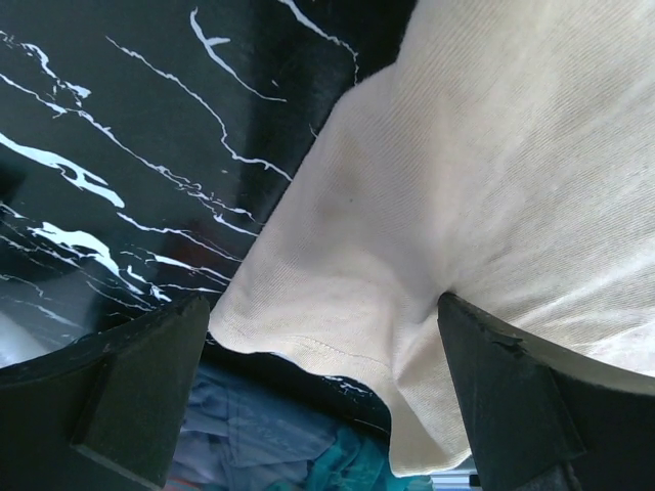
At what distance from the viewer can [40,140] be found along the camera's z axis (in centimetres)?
13.3

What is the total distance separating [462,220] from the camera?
0.113 metres

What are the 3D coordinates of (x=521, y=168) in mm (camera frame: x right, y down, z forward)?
(47, -20, 97)

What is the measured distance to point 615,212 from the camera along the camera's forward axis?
9.8 cm

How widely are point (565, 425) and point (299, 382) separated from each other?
0.207 meters

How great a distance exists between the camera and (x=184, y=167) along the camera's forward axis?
0.417ft

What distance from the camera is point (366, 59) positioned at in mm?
87

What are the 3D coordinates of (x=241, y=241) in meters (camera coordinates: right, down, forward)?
(-0.034, -0.003, 0.152)

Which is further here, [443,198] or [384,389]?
[384,389]

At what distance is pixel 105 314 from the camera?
24.7 cm

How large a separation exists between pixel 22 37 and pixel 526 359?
14.6 cm

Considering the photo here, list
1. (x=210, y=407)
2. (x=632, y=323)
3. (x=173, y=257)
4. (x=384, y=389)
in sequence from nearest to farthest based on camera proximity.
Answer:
(x=632, y=323), (x=173, y=257), (x=384, y=389), (x=210, y=407)

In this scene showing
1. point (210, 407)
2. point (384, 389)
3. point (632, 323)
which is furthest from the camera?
point (210, 407)

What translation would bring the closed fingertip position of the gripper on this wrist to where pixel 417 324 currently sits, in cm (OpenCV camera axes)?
(3.6, 1.0, 0.5)

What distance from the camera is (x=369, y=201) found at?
0.115 metres

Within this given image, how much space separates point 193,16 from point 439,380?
0.153 metres

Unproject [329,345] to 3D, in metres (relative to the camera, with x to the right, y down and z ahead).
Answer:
(0.000, 0.044, 0.184)

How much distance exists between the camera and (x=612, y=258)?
10.8 cm

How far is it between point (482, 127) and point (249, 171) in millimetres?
67

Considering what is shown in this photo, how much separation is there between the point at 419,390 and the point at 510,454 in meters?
0.084

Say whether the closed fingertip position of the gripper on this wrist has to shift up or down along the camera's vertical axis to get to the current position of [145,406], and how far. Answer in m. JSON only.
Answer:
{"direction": "down", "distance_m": 0.020}

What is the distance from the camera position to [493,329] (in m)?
0.104

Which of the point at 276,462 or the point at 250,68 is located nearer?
the point at 250,68

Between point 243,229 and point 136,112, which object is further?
point 243,229

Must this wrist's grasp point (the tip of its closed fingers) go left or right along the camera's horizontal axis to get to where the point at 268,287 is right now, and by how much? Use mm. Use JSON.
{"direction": "left", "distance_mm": 21}

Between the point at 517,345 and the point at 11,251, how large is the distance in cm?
24.0

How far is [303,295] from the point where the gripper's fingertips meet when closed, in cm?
1.1
